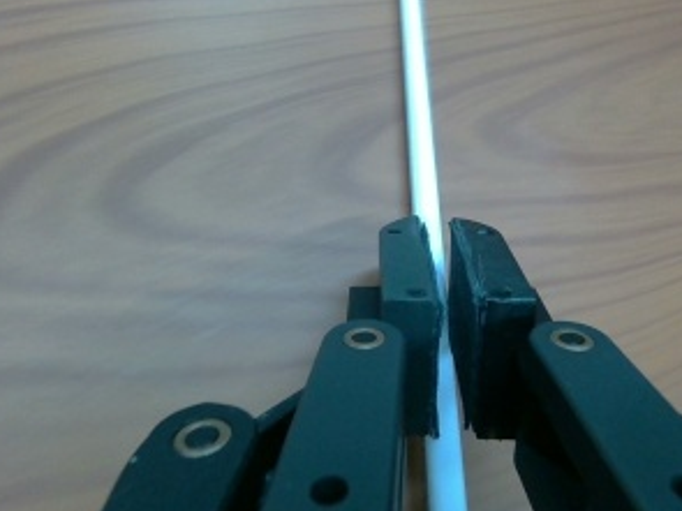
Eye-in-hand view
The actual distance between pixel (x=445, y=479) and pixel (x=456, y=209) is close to 2.5in.
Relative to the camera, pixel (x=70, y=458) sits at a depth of 3.6in.
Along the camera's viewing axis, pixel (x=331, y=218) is 4.6in out.
